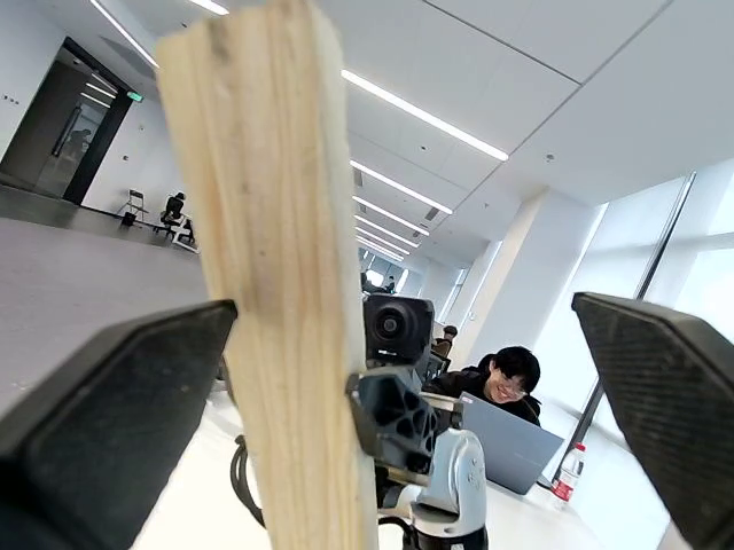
(1) In this picture, how far from the camera is the spot at pixel x=147, y=484?
Solution: 0.062 meters
(2) Depth reading at the spot at pixel x=318, y=429?
Solution: 0.116 meters
(3) Please give distance of the spot at pixel x=318, y=429 from the spot at pixel x=147, y=484.
Solution: 0.059 meters
(4) The spot at pixel x=63, y=401 — depth?
Solution: 0.048 meters
(5) Estimate the camera's range to the spot at pixel x=318, y=307.
Solution: 0.102 meters
